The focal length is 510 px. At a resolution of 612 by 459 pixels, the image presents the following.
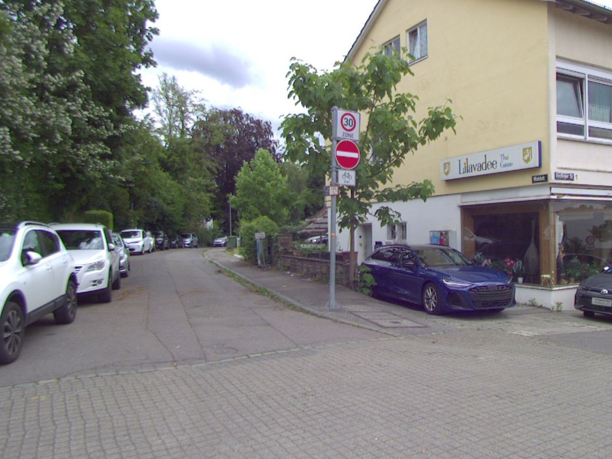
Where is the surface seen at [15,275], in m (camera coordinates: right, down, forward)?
(-3.37, 0.52, 6.28)

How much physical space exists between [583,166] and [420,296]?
5334 mm

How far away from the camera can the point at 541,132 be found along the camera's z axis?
38.6 ft

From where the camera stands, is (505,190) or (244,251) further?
(244,251)

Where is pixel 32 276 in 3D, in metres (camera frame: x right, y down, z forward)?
(-3.44, 0.57, 6.79)

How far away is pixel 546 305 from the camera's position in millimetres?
11714

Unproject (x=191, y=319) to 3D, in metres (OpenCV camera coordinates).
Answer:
(-1.95, 1.49, 8.94)

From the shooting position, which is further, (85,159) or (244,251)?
(244,251)

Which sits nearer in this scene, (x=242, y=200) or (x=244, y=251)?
(x=244, y=251)

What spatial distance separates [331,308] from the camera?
9.93 meters

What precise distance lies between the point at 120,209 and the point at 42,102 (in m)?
21.3

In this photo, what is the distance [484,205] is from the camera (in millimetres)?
13903

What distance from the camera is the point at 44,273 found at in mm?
7275

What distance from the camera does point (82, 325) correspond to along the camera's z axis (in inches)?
327

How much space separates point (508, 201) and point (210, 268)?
12870 millimetres

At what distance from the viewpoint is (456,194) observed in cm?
1454

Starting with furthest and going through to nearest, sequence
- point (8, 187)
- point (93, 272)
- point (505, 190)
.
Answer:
point (505, 190)
point (8, 187)
point (93, 272)

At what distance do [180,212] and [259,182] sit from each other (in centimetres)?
1151

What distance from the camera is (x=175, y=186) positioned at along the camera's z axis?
151 ft

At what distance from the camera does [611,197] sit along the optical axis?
1257 cm

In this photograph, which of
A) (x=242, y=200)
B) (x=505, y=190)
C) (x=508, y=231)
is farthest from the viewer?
(x=242, y=200)

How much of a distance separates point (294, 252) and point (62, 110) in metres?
8.48

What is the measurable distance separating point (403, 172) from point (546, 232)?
5765 millimetres
